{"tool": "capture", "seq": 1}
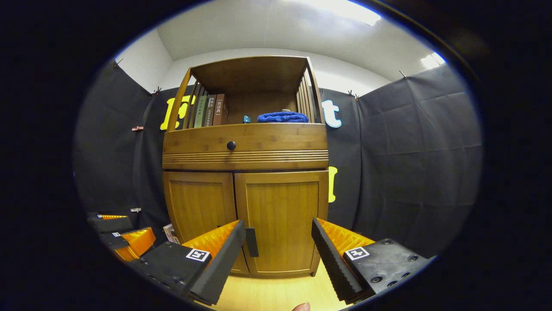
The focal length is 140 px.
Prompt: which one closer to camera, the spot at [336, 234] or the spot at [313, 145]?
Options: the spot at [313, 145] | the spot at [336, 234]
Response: the spot at [336, 234]

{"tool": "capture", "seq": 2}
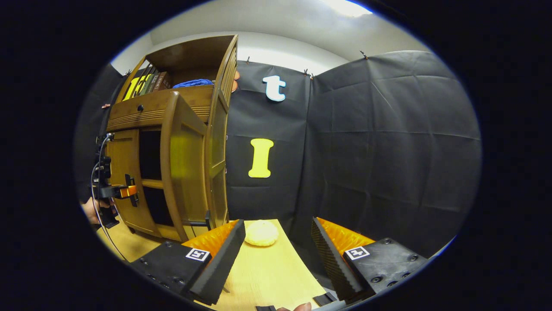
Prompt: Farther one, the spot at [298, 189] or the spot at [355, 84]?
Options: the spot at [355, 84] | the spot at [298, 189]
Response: the spot at [298, 189]

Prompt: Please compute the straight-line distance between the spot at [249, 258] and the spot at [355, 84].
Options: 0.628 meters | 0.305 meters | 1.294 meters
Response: 1.294 meters

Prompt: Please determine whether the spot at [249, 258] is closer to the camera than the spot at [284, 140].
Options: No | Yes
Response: Yes

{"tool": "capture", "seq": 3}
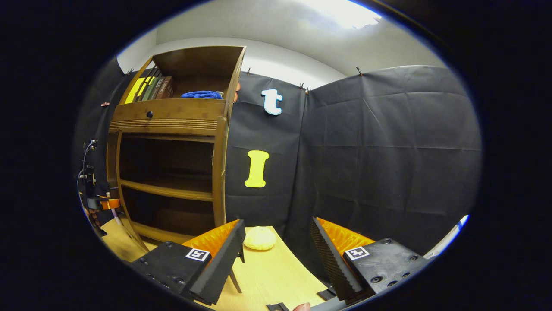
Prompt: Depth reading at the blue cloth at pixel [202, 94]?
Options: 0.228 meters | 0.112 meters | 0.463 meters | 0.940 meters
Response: 0.463 meters

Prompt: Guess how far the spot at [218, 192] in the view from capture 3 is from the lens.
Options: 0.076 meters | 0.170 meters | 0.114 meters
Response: 0.170 meters

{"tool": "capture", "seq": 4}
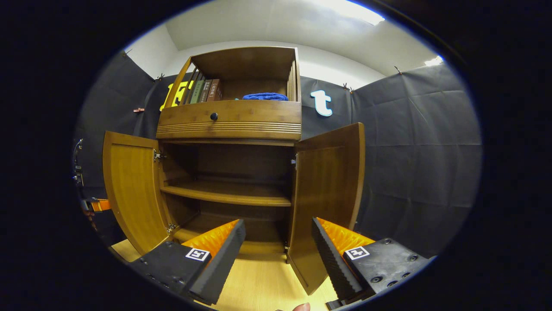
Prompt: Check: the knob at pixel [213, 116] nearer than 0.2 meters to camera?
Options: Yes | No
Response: No

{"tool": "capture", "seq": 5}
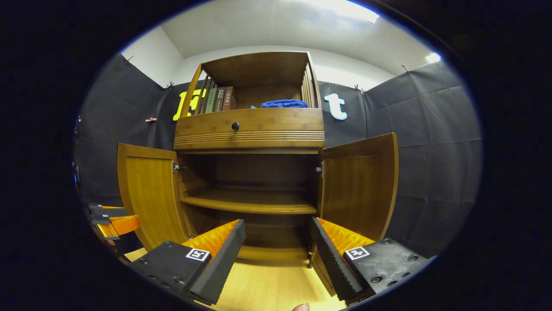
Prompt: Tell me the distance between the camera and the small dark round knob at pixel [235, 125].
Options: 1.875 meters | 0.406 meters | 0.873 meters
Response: 0.406 meters

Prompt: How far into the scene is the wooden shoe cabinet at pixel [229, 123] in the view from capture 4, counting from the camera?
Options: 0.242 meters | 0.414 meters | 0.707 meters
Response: 0.414 meters

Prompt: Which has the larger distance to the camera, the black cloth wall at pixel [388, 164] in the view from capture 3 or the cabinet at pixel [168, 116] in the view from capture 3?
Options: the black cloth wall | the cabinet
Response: the black cloth wall

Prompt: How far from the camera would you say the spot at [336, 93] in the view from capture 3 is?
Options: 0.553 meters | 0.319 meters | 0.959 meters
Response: 0.959 meters

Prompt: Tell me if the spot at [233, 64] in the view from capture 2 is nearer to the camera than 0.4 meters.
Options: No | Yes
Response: No

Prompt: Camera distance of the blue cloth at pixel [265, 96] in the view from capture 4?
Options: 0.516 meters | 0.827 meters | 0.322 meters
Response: 0.516 meters

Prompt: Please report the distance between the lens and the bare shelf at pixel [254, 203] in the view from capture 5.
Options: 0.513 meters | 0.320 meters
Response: 0.513 meters

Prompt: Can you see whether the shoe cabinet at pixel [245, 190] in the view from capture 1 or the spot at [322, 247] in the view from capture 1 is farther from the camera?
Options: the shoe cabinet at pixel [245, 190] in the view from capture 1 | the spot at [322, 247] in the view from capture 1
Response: the shoe cabinet at pixel [245, 190] in the view from capture 1

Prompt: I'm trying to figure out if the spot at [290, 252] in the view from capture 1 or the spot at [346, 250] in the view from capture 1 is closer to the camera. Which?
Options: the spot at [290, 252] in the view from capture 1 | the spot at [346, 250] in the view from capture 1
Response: the spot at [346, 250] in the view from capture 1

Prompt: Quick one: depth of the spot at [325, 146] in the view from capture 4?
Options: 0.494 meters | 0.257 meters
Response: 0.257 meters

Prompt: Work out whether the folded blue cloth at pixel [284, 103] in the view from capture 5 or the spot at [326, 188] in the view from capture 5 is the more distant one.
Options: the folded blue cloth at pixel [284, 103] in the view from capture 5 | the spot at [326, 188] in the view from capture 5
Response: the folded blue cloth at pixel [284, 103] in the view from capture 5

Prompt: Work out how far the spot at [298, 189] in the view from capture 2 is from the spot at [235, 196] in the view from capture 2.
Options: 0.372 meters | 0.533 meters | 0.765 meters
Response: 0.533 meters

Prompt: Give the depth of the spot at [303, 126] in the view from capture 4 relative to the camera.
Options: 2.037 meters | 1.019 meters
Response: 1.019 meters

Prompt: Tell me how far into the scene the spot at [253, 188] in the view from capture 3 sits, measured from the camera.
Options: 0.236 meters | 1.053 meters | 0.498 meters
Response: 1.053 meters

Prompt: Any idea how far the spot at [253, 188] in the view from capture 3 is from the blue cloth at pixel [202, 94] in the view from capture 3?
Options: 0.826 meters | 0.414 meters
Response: 0.826 meters

